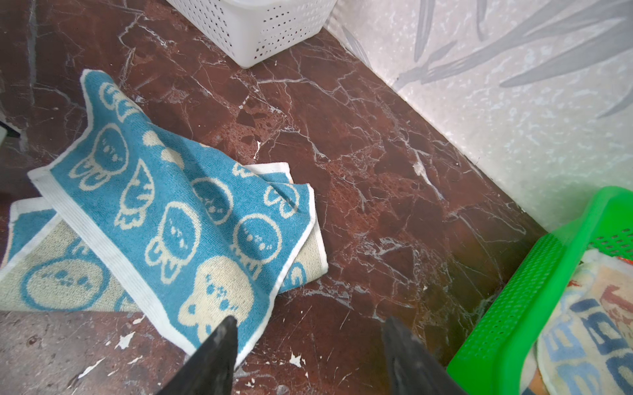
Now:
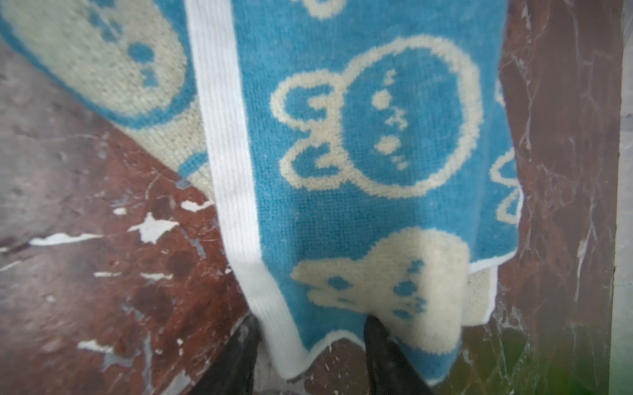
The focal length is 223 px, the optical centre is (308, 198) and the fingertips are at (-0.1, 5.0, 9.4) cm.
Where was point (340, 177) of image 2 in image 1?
[178, 266]
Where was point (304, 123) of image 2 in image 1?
[158, 260]
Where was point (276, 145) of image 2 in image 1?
[156, 275]
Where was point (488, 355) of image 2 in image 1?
[380, 278]
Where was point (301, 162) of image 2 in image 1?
[166, 273]
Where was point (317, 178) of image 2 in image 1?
[173, 274]
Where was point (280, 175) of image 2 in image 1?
[163, 284]
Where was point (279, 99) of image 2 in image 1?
[147, 259]
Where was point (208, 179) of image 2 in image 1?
[131, 305]
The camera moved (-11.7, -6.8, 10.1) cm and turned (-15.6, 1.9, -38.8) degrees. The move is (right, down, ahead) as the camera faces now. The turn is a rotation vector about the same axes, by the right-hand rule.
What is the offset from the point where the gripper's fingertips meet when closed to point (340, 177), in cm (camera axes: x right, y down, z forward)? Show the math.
Same point in image 1: (178, 266)
Lens distortion: small
With the camera's turn undone = (178, 266) rotated by (15.6, -1.9, 38.8) degrees = (173, 108)
Parallax in x = 173 − 340 = -167 px
Pixels from centre = 173 − 308 = -135 px
Depth = (focal length × move right − pixels from centre × move ahead) / parallax = (223 × (-11.7) − (-135) × 10.1) / (-167) = (-2609.1 − (-1363.5)) / (-167) = -1245.6 / (-167) = 7.5 cm
Right of the camera = (x − centre x) × depth / focal length = (340 − 308) × 7.5 / 223 = 1.1 cm
Down from the camera = (y − centre y) × depth / focal length = (177 − 198) × 7.5 / 223 = -0.7 cm
Offset = (right, down, depth) − fingertips = (1.1, -0.7, 7.5) − (-0.1, 5.0, 9.4) = (1.2, -5.7, -1.9) cm
Would closing now pinch that exact spot? no
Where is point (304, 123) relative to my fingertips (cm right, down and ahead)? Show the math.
Same point in image 1: (158, 260)
Lens distortion: small
With the camera's turn undone = (158, 260) rotated by (15.6, -1.9, 38.8) degrees = (158, 89)
Parallax in x = 158 − 304 = -146 px
Pixels from centre = 158 − 308 = -150 px
Depth = (focal length × move right − pixels from centre × move ahead) / parallax = (223 × (-11.7) − (-150) × 10.1) / (-146) = (-2609.1 − (-1515)) / (-146) = -1094.1 / (-146) = 7.5 cm
Right of the camera = (x − centre x) × depth / focal length = (304 − 308) × 7.5 / 223 = -0.1 cm
Down from the camera = (y − centre y) × depth / focal length = (123 − 198) × 7.5 / 223 = -2.5 cm
Offset = (right, down, depth) − fingertips = (-0.1, -2.5, 7.5) − (-0.1, 5.0, 9.4) = (0.0, -7.5, -1.9) cm
Would closing now pinch that exact spot? no
